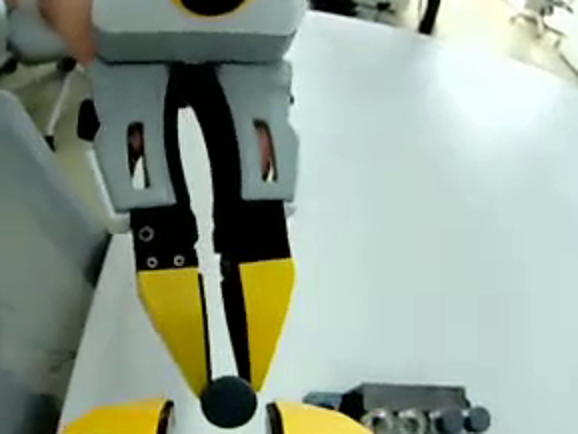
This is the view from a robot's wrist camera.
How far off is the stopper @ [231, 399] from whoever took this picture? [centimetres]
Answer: 12.1
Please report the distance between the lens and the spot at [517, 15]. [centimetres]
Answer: 379.2
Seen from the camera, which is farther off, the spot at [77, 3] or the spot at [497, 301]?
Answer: spot at [497, 301]
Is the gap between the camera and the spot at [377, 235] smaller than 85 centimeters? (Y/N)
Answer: Y
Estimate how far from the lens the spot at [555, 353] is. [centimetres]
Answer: 34.6
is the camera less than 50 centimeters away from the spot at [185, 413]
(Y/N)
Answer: Y
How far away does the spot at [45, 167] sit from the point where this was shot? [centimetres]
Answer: 27.5
